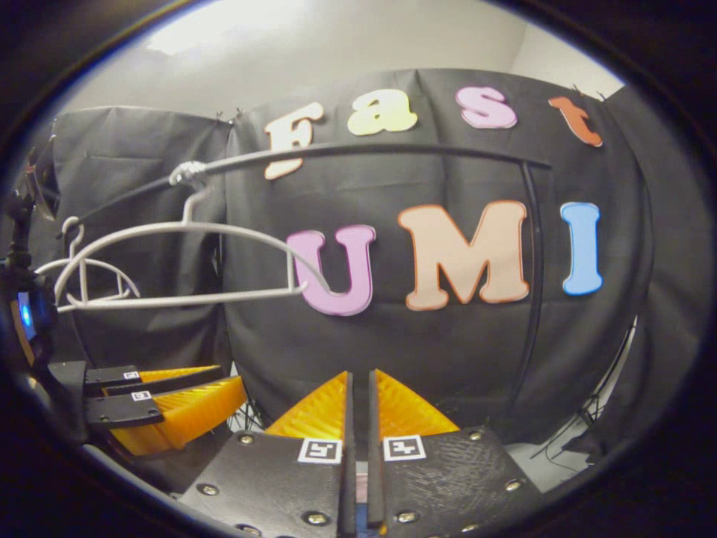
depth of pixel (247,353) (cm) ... 85.0
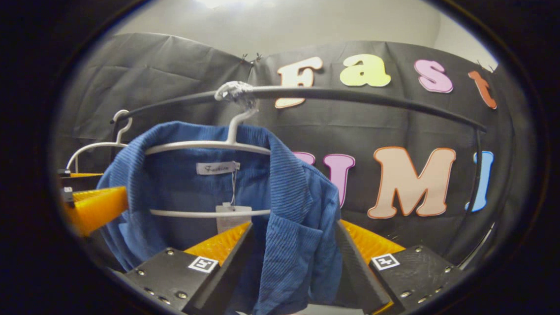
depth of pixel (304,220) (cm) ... 20.9
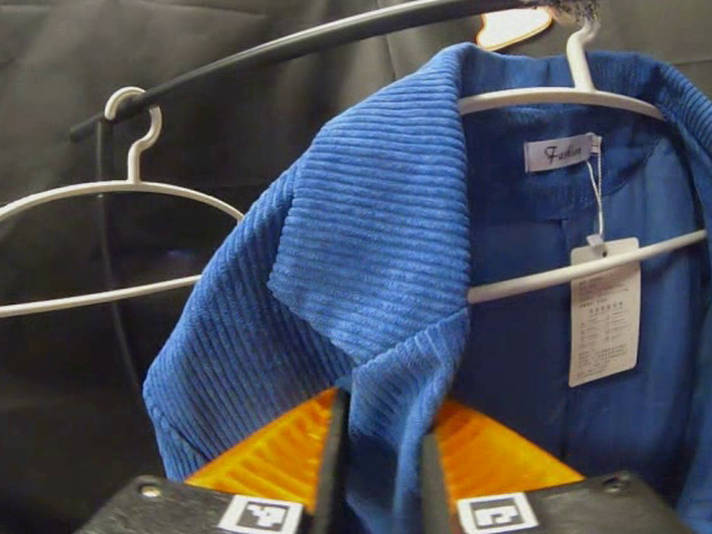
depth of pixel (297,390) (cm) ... 13.0
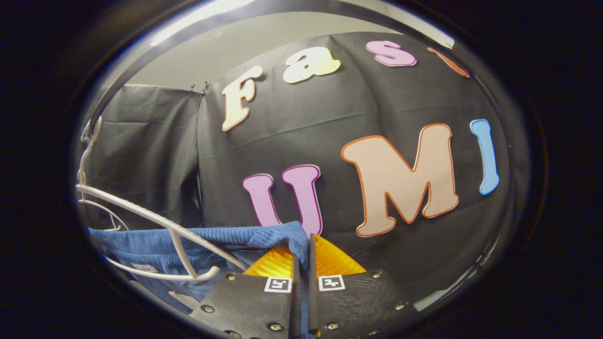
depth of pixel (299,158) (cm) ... 45.8
